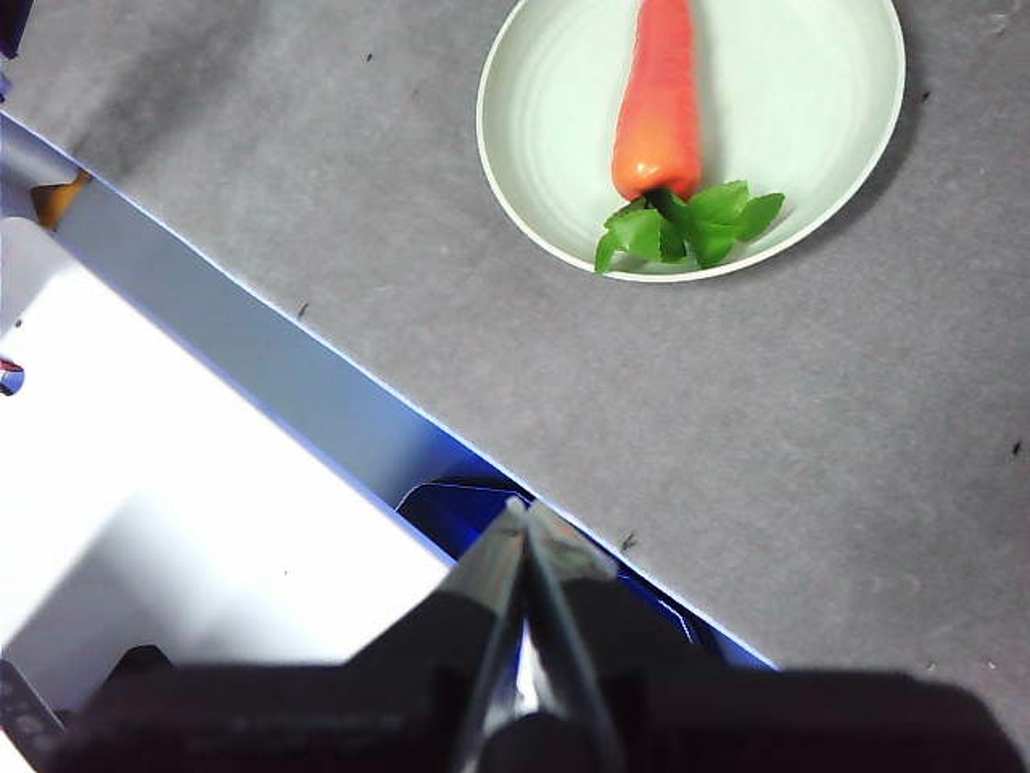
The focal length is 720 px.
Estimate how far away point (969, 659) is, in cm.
28.3
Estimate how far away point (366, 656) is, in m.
0.08
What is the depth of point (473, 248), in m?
0.38
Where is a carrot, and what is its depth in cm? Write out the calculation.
Position in the image: (660, 124)
Opposite edges: (623, 100), (696, 100)
Apparent size = 696 - 623 = 73 px
Real size ~ 3.3 cm
Depth = focal length * real size / apparent size = 720 * 3.3 / 73 = 32.5 cm
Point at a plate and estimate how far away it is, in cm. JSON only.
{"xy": [799, 76], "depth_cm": 35.1}
